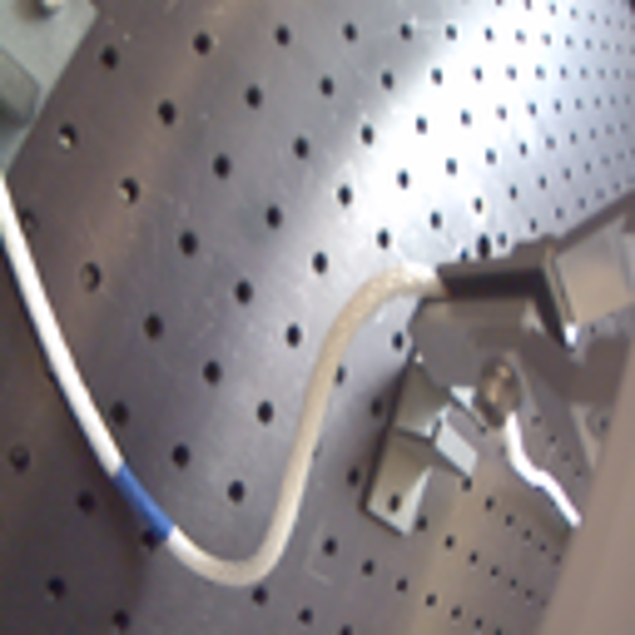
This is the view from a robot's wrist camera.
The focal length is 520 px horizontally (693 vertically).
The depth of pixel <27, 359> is 0.144 meters.
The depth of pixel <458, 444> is 0.216 meters.
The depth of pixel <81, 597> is 0.153 meters.
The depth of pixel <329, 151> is 0.208 meters.
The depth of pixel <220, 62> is 0.179 meters.
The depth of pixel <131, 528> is 0.164 meters.
